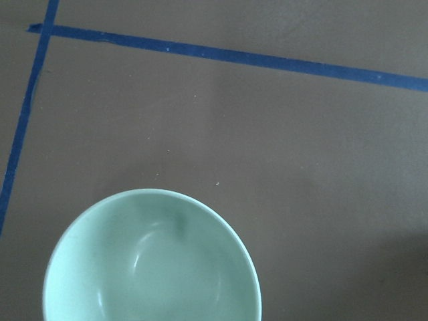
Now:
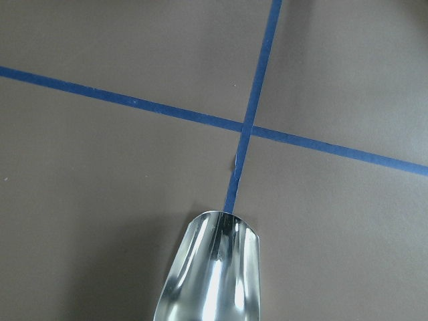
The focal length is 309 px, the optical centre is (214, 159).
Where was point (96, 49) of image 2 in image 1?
[325, 14]
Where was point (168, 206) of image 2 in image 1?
out of view
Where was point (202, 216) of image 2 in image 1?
out of view
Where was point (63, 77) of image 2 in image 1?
[285, 51]
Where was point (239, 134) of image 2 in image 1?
out of view
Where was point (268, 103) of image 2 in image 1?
out of view
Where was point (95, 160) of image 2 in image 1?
[332, 156]
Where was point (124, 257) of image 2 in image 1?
[382, 289]
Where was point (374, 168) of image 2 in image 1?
out of view
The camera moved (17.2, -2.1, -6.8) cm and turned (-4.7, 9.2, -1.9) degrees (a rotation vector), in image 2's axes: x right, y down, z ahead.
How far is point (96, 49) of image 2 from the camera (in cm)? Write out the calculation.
Same point in image 1: (325, 14)
Lens distortion: small
Corrected for the turn = (325, 14) rotated by (4.7, -9.2, 1.9) degrees = (280, -8)
Disparity in x = 280 - 96 = 184 px
Pixels from centre = 280 - 214 = 66 px
Depth = (focal length · move right - pixels from centre · move ahead) / disparity = (309 · 17.2 - 66 · (-6.8)) / 184 = (5314.8 - (-448.8)) / 184 = 5763.6 / 184 = 31.3 cm
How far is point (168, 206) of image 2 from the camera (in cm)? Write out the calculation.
Same point in image 1: out of view, so can't triangulate
Estimated depth ≈ 31.7 cm
